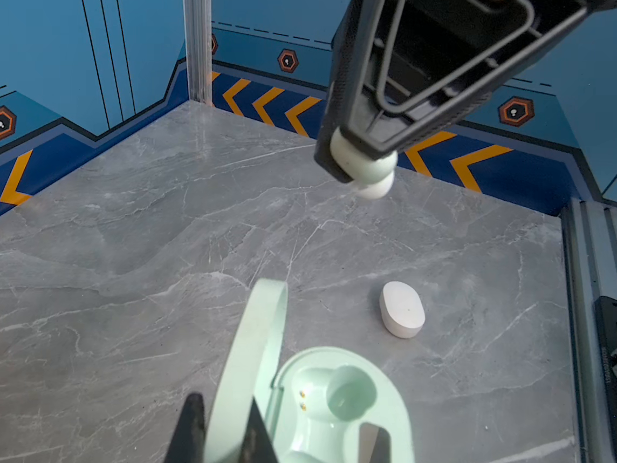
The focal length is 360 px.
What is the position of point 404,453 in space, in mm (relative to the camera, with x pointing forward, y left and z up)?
(109, -23, -54)

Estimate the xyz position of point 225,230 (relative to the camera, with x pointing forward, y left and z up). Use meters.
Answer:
(0.512, 0.123, 0.002)

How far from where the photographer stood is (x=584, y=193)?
2.266 ft

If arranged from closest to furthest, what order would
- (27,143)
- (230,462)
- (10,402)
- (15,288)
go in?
(230,462) < (10,402) < (15,288) < (27,143)

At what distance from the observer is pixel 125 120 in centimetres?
66.1

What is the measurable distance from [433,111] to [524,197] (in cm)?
68.1

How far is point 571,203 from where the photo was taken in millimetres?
688

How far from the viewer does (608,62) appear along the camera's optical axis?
58.4cm

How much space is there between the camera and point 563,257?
0.600 metres

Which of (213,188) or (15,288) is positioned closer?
(15,288)

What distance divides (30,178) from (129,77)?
26.0 cm

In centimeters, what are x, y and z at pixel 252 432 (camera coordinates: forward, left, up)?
(8.1, 1.3, -4.1)

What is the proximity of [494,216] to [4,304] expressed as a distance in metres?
0.690

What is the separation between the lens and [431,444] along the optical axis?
0.373 metres

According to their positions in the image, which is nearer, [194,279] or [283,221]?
[194,279]

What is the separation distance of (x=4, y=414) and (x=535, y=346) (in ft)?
1.807

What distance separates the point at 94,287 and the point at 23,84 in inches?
12.28

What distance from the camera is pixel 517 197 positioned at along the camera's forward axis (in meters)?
0.727

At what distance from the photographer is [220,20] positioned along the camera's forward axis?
0.729 m

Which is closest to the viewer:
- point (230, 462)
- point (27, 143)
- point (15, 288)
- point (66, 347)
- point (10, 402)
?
point (230, 462)

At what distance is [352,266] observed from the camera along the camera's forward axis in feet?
1.664

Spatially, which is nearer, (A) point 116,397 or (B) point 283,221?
(A) point 116,397

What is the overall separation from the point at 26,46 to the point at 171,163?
27.3 cm
